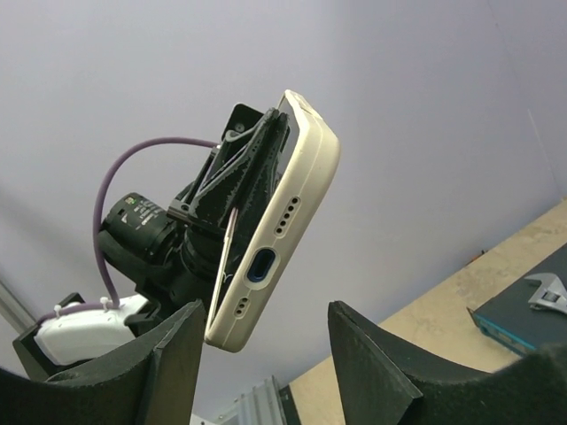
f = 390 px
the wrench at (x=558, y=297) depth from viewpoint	549 millimeters
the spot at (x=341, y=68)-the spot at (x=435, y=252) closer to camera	the spot at (x=341, y=68)
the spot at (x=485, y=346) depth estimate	611 millimeters
